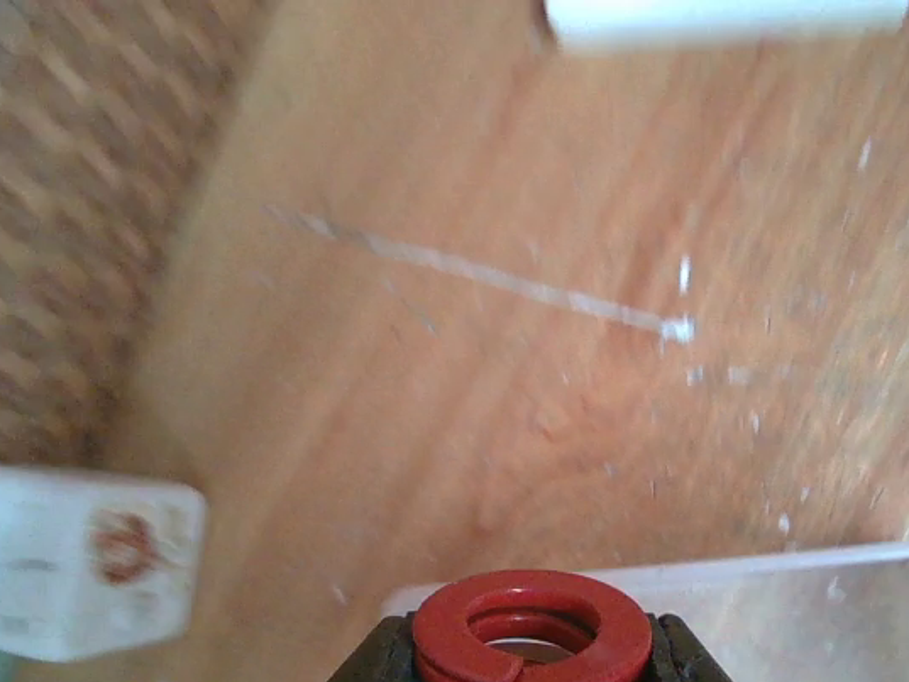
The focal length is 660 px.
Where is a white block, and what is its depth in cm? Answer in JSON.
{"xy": [586, 24], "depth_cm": 23.4}
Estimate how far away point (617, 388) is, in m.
0.222
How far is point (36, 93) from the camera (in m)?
0.205
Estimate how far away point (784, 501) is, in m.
0.204
